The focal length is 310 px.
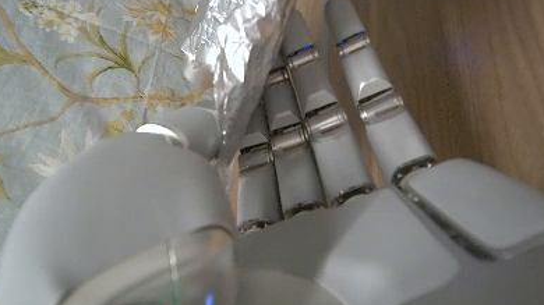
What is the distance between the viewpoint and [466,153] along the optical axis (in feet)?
0.630

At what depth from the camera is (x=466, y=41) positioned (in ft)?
0.676

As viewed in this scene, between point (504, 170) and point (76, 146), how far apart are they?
0.464 meters

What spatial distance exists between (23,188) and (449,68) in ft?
1.515

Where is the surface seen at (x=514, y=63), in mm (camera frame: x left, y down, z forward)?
(-137, -47, 177)

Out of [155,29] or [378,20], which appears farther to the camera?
[155,29]

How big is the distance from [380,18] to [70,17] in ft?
1.524

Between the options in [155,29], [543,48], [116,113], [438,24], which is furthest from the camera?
[155,29]

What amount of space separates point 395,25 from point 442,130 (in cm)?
10.7

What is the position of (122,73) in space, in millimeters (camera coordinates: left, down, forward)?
(241, -118, 486)

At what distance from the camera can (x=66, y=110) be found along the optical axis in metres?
0.424

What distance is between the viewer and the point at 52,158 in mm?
398

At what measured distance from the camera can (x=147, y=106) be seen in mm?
493

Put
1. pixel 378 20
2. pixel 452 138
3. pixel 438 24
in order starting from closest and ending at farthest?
pixel 452 138 → pixel 438 24 → pixel 378 20

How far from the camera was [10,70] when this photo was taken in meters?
0.401

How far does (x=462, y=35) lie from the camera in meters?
0.209

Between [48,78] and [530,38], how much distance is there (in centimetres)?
52.4

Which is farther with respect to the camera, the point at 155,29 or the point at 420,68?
the point at 155,29

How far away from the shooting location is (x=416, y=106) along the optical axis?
0.232 metres

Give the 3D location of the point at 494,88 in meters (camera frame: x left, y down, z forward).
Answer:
(-0.131, -0.035, 0.185)

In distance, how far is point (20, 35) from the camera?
42.3 cm

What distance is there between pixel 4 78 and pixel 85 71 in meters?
0.096

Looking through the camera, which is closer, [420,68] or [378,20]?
[420,68]
